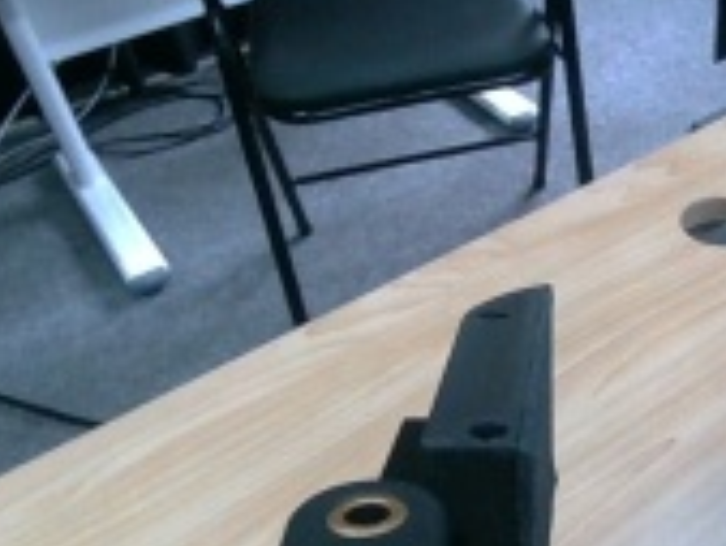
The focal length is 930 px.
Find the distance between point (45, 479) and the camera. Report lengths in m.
It's roughly 0.47 m from the lens.
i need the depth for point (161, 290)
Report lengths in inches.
64 in.
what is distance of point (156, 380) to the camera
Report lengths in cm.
Around 145 cm.
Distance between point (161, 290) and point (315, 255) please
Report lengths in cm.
About 25 cm.
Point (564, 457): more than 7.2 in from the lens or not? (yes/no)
Yes
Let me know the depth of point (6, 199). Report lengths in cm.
That's 196 cm.
